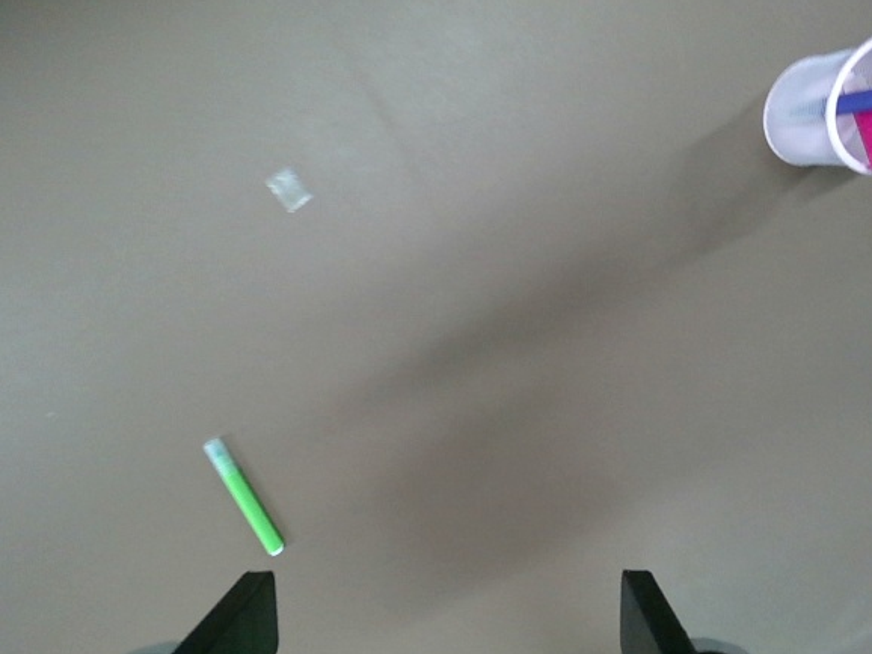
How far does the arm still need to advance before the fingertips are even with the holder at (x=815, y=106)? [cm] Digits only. 26.0
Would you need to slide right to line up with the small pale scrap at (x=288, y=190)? No
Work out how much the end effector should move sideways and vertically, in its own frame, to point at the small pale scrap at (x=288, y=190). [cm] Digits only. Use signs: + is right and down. [-15.0, -17.3]
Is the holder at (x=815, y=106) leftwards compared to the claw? No
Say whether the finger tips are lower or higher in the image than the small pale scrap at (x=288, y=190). Lower
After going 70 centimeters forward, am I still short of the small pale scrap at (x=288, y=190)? No
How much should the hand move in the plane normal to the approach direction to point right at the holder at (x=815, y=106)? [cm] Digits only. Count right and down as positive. [23.9, -21.9]
